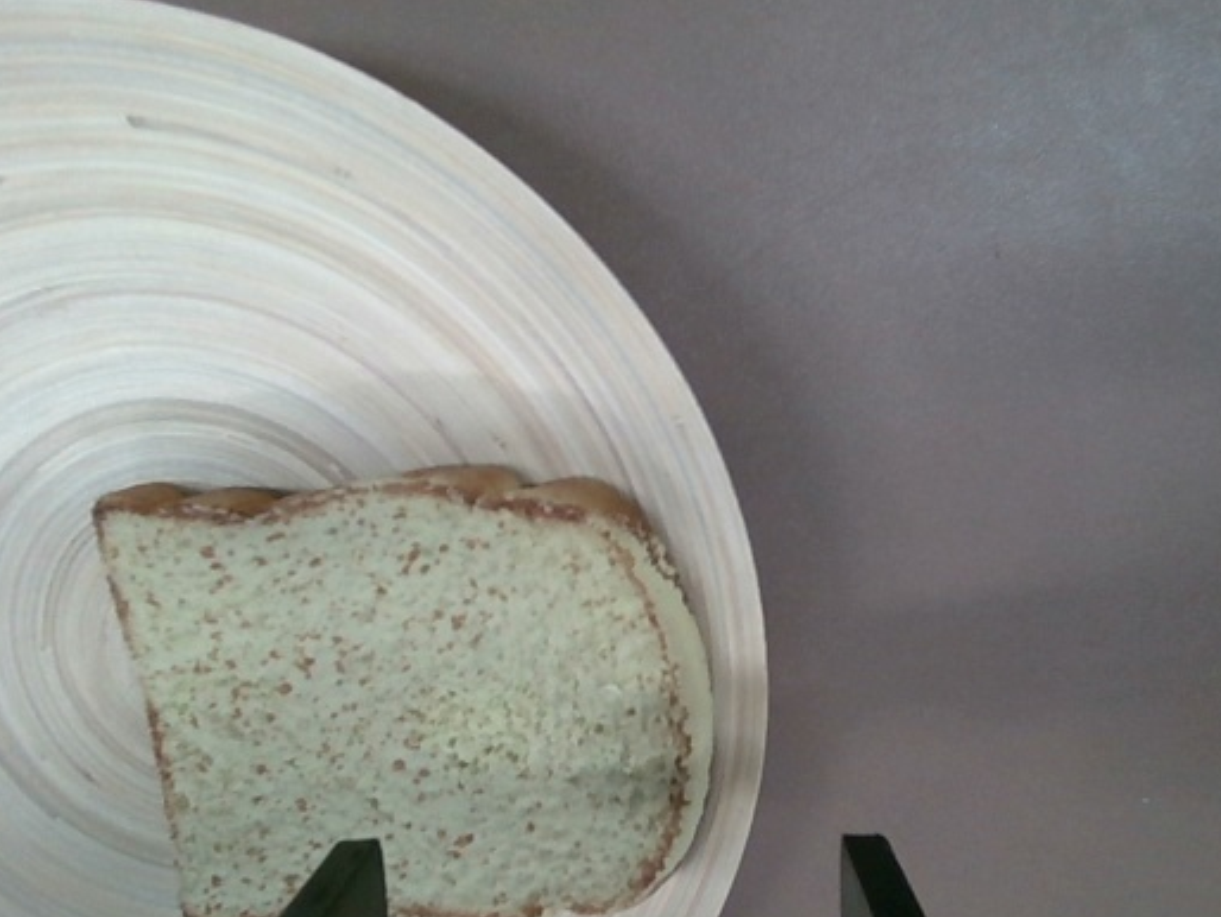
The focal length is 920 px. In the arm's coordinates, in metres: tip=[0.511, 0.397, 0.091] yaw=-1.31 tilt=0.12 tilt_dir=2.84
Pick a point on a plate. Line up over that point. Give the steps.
Plate: pixel (264, 241)
Spot straight below the gripper: (632, 769)
Error right in the picture ≈ -0.082 m
Error up in the picture ≈ 0.113 m
Picture right, in the arm's axes = (cos(yaw), sin(yaw)) = (cos(-1.31), sin(-1.31)) = (0.258, -0.966)
Picture up, in the arm's axes = (-sin(yaw), cos(yaw)) = (0.966, 0.258)
Move = error right · picture right + error up · picture up = -0.082 · (0.258, -0.966) + 0.113 · (0.966, 0.258) = (0.088, 0.108) m
Goal = tip + move = (0.511, 0.397) + (0.088, 0.108) = (0.599, 0.505) m
Distance to move = √(0.088² + 0.108²) = 0.139 m
Lined up before moving (within 0.02 m)? 0.139 ≥ 0.02, so no
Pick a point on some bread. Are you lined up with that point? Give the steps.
Bread: pixel (405, 697)
Spot straight below the gripper: (632, 769)
Error right in the picture ≈ -0.049 m
Error up in the picture ≈ 0.016 m
Picture right, in the arm's axes = (cos(yaw), sin(yaw)) = (cos(-1.31), sin(-1.31)) = (0.258, -0.966)
Picture up, in the arm's axes = (-sin(yaw), cos(yaw)) = (0.966, 0.258)
Move = error right · picture right + error up · picture up = -0.049 · (0.258, -0.966) + 0.016 · (0.966, 0.258) = (0.003, 0.051) m
Goal = tip + move = (0.511, 0.397) + (0.003, 0.051) = (0.514, 0.448) m
Distance to move = √(0.003² + 0.051²) = 0.051 m
Lined up (within 0.02 m)? 0.051 ≥ 0.02, so no
